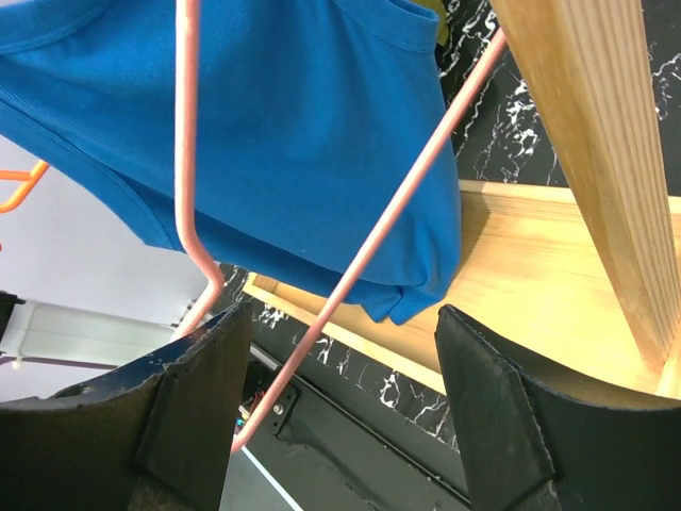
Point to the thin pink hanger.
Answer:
(367,250)

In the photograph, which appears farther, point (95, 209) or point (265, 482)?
point (95, 209)

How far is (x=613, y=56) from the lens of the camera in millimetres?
128

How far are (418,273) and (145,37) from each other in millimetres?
343

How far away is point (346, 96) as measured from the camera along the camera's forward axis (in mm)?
351

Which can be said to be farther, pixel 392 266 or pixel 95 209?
pixel 95 209

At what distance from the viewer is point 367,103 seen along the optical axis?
1.190ft

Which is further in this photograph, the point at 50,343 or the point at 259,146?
the point at 50,343

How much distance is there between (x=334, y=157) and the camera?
384 mm

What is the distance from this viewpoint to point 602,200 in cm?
16.3

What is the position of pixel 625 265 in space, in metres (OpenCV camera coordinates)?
(0.139, 0.003, 0.204)

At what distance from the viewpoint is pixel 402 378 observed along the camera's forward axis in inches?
19.48

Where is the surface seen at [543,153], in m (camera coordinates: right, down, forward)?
(0.244, -0.131, 0.509)

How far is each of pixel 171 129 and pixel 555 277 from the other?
15.23 inches

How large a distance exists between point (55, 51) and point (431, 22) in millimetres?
249

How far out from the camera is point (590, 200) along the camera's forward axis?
167 millimetres

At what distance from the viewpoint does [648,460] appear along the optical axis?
50 millimetres

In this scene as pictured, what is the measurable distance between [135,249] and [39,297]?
170 millimetres
